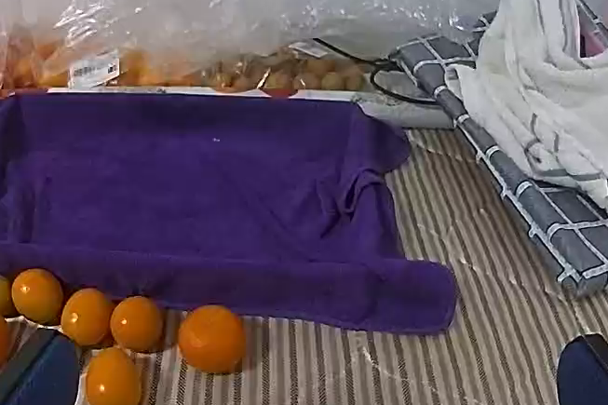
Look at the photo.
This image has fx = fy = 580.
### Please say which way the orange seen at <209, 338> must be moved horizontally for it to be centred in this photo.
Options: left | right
right

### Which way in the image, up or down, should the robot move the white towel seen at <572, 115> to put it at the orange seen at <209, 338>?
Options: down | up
down

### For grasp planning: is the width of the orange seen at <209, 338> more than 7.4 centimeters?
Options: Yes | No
No

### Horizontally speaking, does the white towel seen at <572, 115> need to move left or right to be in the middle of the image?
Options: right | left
left

